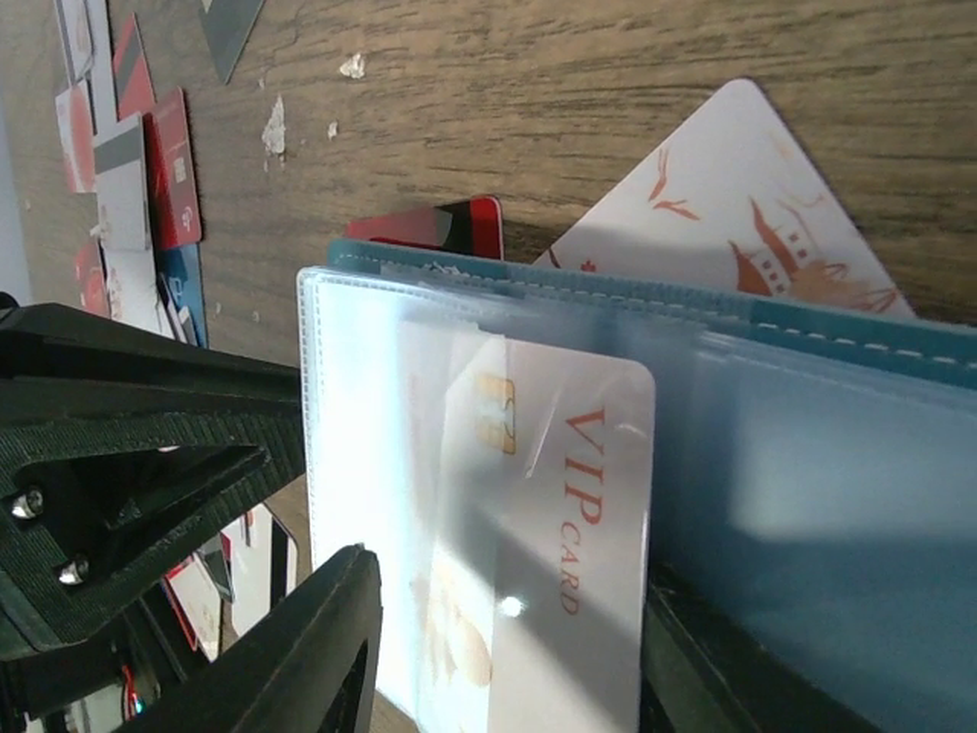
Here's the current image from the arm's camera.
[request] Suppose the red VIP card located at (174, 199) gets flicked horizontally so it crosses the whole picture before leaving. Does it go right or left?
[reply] Right.
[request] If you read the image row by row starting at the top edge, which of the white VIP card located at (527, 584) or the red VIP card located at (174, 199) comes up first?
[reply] The red VIP card.
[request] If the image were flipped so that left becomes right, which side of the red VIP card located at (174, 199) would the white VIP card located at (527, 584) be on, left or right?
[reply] Left.
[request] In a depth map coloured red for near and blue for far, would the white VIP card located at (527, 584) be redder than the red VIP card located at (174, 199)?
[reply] Yes.
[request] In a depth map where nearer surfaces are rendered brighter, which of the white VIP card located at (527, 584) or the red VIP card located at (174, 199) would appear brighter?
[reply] The white VIP card.
